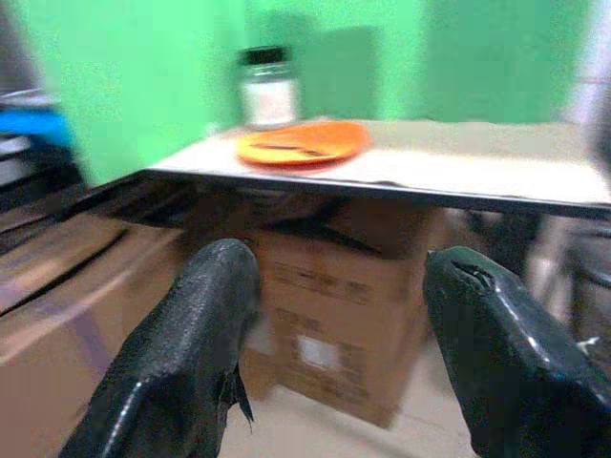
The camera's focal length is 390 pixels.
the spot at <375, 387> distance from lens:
87.5 centimetres.
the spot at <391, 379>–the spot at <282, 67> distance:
69.4 centimetres.
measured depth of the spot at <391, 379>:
84.5 centimetres.
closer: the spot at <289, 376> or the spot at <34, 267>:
The spot at <34, 267>.
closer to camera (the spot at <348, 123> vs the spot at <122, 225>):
The spot at <348, 123>.
